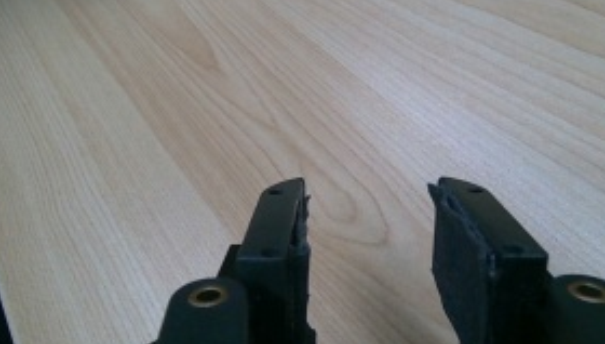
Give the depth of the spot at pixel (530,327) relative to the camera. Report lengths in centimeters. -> About 7.0 centimeters from the camera.
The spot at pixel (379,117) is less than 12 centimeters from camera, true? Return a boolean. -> False
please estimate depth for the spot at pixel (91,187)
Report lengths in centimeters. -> About 19.7 centimeters.
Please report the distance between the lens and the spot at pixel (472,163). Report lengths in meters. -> Depth: 0.151 meters.
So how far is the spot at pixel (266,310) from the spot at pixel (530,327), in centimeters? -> Around 4.1 centimeters, point to point.
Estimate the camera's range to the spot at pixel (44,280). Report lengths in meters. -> Looks like 0.178 meters.
